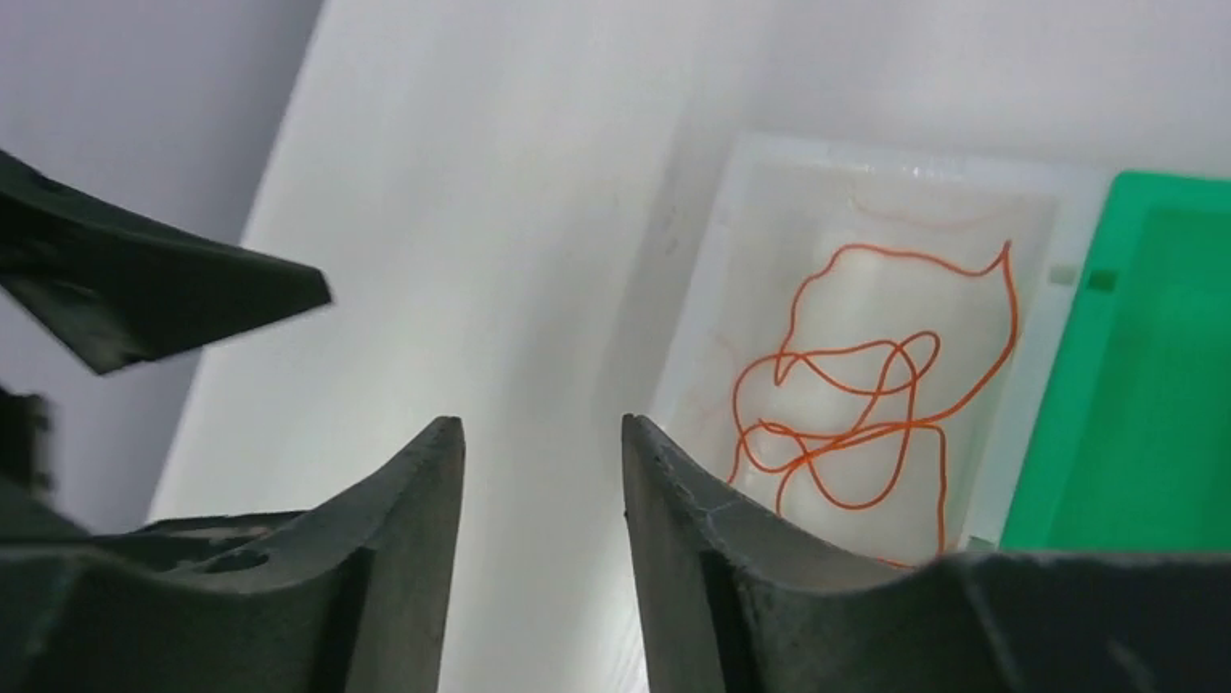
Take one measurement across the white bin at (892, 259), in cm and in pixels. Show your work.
True size ≈ 11.9 cm
Edges: (693, 272), (1044, 381)
Size in pixels = √((1044 - 693)² + (381 - 272)²) = 368 px
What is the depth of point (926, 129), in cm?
30.8
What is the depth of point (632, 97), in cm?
38.1
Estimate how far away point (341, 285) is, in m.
0.46
